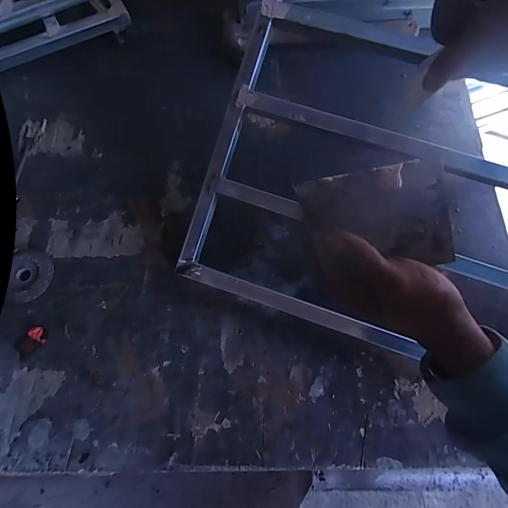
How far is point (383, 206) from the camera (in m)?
0.259
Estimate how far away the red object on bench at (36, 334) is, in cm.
39.0
